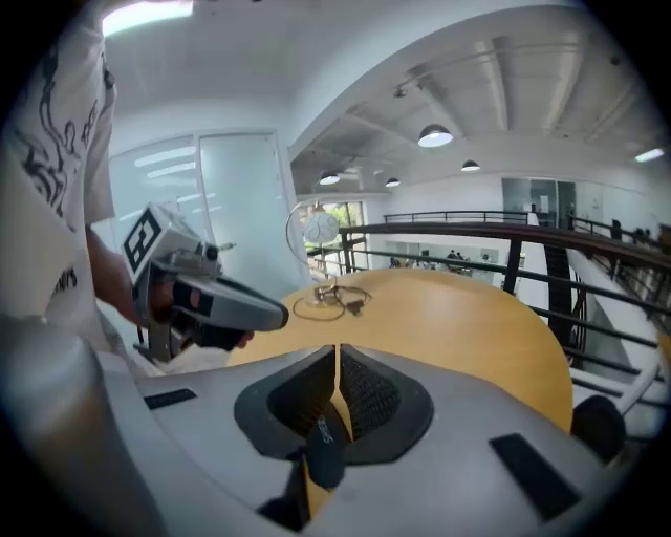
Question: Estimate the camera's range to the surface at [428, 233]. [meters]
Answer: 0.905

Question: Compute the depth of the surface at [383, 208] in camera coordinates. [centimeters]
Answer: 675.7

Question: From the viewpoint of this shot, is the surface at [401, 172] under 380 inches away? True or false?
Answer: true

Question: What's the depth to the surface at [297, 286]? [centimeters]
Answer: 212.1

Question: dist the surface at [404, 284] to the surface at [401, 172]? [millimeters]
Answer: 6408

